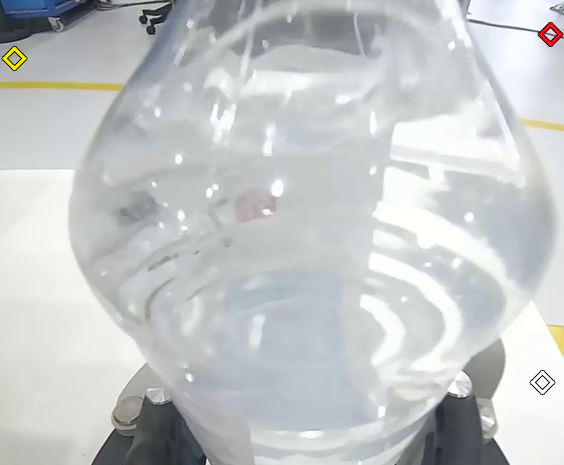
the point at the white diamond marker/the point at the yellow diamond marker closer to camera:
the point at the white diamond marker
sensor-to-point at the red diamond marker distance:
10 ft
